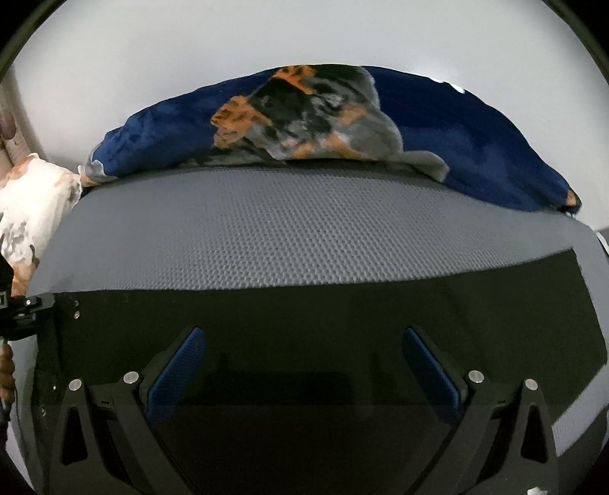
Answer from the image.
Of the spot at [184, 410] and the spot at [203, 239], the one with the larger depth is the spot at [203, 239].
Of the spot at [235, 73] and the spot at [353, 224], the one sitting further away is the spot at [235, 73].
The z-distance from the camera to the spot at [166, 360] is 3.0 in.
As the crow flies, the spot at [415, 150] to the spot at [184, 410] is 12.8 in.
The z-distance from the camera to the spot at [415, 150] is 8.5 in.
